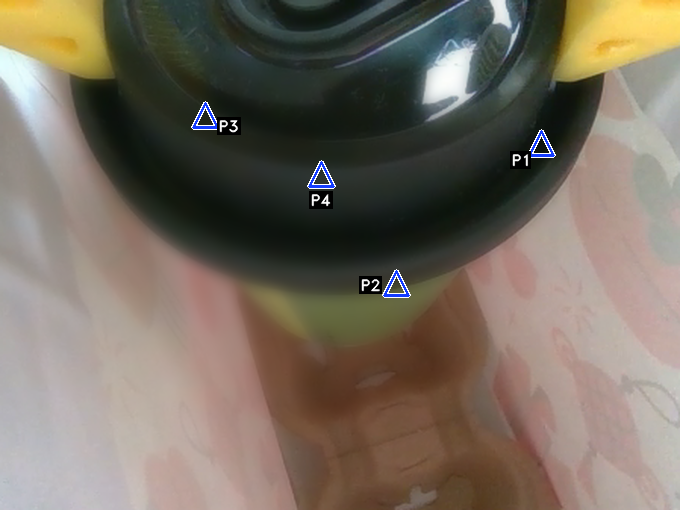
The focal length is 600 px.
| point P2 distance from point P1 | 3.0 cm |
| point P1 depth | 8.9 cm |
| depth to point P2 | 8.6 cm |
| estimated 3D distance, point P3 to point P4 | 1.7 cm |
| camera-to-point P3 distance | 7.6 cm |
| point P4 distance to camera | 7.5 cm |
